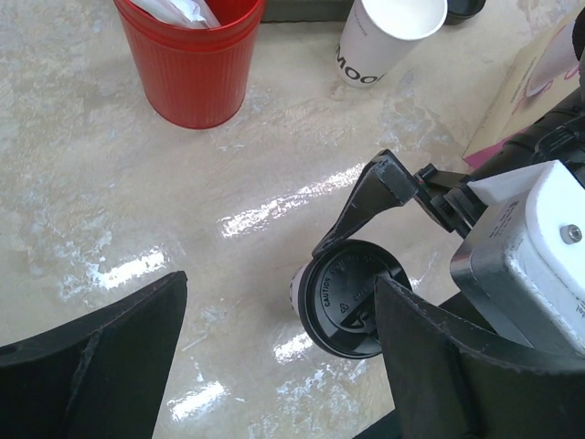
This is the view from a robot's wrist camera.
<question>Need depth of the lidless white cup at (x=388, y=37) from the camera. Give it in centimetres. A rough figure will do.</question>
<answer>32</answer>
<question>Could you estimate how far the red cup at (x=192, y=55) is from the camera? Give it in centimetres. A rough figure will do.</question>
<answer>25</answer>
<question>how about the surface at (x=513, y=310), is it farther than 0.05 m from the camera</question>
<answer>yep</answer>
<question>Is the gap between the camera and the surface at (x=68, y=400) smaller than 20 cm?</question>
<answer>yep</answer>
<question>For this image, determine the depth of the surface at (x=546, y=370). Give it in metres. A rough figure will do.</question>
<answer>0.05</answer>
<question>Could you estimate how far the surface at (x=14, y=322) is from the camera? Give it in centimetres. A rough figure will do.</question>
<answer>31</answer>
